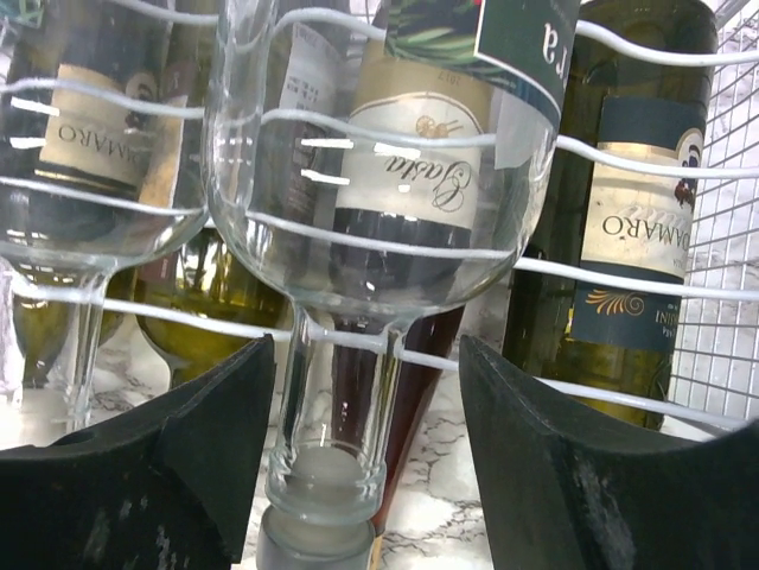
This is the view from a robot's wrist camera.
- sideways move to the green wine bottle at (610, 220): 10 cm right
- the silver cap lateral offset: 2 cm left
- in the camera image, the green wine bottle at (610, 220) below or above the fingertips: Above
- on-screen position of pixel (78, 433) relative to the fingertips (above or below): Below
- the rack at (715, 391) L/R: Right
